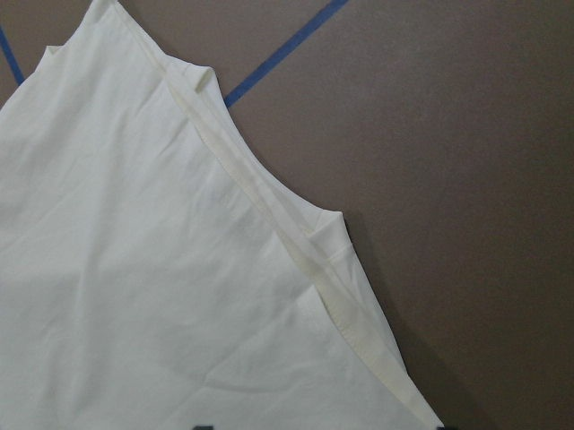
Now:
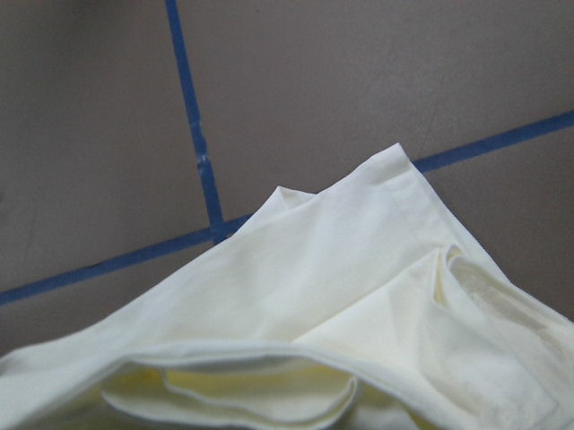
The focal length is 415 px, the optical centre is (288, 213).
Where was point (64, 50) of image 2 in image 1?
out of view
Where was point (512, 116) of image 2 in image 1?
[258, 52]
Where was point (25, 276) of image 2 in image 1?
out of view
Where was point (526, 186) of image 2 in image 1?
[277, 106]
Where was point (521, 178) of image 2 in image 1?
[272, 101]
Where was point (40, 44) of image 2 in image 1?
out of view
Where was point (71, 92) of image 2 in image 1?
out of view
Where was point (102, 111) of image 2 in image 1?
out of view
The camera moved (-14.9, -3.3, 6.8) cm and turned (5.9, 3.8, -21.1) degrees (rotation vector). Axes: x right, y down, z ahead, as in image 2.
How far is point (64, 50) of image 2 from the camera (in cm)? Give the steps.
Same point in image 1: out of view, so can't triangulate
Estimated depth ≈ 38.2 cm
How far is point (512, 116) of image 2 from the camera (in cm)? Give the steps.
Same point in image 1: (258, 52)
Lens distortion: small
Corrected for the turn = (258, 52) rotated by (-5.9, -3.8, 21.1) degrees = (283, 93)
Shift in x = 283 − 512 = -229 px
Pixels from centre = 283 − 288 = -5 px
Depth = (focal length × move right − pixels from centre × move ahead) / shift = (415 × (-14.9) − (-5) × 6.8) / (-229) = (-6183.5 − (-34)) / (-229) = -6149.5 / (-229) = 26.9 cm
